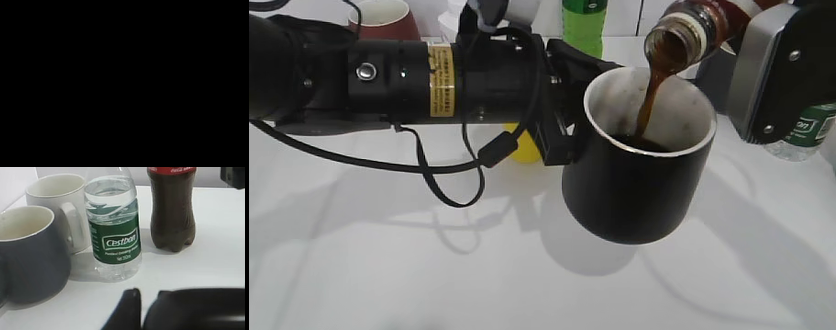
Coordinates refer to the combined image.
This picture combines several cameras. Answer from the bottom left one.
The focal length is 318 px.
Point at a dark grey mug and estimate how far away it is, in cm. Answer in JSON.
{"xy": [21, 257], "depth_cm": 32.9}
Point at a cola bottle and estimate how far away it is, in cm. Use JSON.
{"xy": [172, 202], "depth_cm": 39.9}
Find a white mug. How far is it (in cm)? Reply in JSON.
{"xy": [60, 205], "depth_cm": 40.6}
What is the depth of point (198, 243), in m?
0.447
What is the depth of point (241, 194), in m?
0.575
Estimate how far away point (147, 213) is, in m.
0.533
